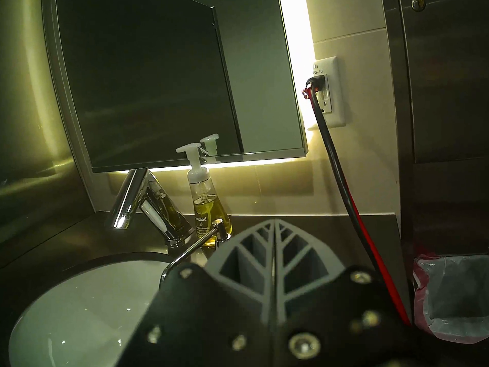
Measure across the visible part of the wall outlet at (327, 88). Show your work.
Real size: about 12.0 cm
Opposite edges: (324, 58), (332, 127)
Apparent size = sqrt((332 - 324)^2 + (127 - 58)^2) = 69 px
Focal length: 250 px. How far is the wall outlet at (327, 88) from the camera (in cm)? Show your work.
Distance = focal length * real size / apparent size = 250 * 12.0 / 69 = 43.5 cm
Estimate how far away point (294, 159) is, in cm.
49.9
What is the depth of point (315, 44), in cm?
42.1
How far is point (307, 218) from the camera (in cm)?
52.1
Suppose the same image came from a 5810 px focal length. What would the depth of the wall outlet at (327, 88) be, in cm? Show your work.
Distance = focal length * real size / apparent size = 5810 * 12.0 / 69 = 1010.4 cm
